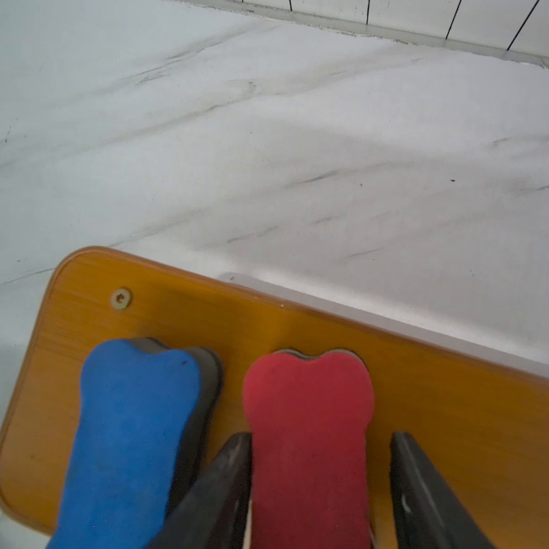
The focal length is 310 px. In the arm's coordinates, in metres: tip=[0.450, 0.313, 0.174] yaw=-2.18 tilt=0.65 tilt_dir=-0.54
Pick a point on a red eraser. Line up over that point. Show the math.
Red eraser: pixel (309, 404)
Where the gripper would land: (322, 450)
Error right in the picture ~ -0.003 m
Error up in the picture ~ 0.016 m
Picture right, in the arm's axes = (cos(yaw), sin(yaw)) = (cos(-2.18), sin(-2.18)) = (-0.572, -0.820)
Picture up, in the arm's axes = (-sin(yaw), cos(yaw)) = (0.820, -0.572)
Move = error right * picture right + error up * picture up = -0.003 * (-0.572, -0.820) + 0.016 * (0.820, -0.572) = (0.015, -0.007) m
Target = tip + move = (0.450, 0.313) + (0.015, -0.007) = (0.465, 0.306) m
Distance to move = sqrt(0.015**2 + (-0.007)**2) = 0.017 m
Already lined up (within 0.02 m)? 0.017 < 0.02, so yes
